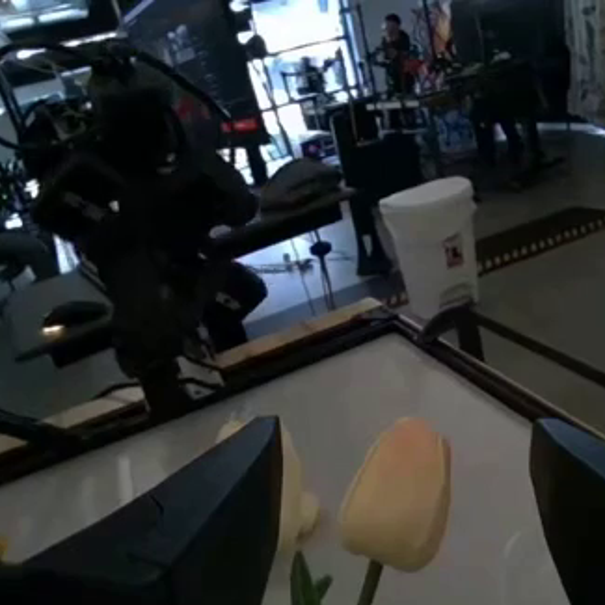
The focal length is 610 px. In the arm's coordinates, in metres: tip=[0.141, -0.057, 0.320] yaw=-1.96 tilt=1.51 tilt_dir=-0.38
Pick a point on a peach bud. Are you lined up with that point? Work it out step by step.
Peach bud: at (397, 492)
Going straight down, the gripper lands: below the picture
Error right in the picture ≈ -0.011 m
Error up in the picture ≈ 0.055 m
Picture right, in the arm's axes = (cos(yaw), sin(yaw)) = (cos(-1.96), sin(-1.96)) = (-0.379, -0.925)
Picture up, in the arm's axes = (-sin(yaw), cos(yaw)) = (0.925, -0.379)
Move = error right × picture right + error up × picture up = -0.011 × (-0.379, -0.925) + 0.055 × (0.925, -0.379) = (0.055, -0.011) m
New position = tip + move = (0.141, -0.057) + (0.055, -0.011) = (0.196, -0.068) m
Distance to move = √(0.055² + (-0.011)²) = 0.056 m
Lined up (within 0.02 m)? 0.056 ≥ 0.02, so no
